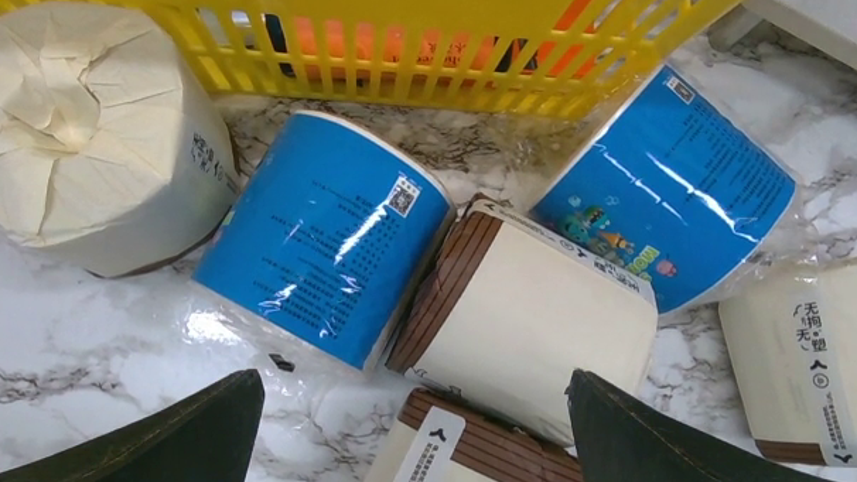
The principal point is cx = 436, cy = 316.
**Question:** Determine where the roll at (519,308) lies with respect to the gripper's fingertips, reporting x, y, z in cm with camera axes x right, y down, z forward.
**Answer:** (4.5, -2.2, 10.6)

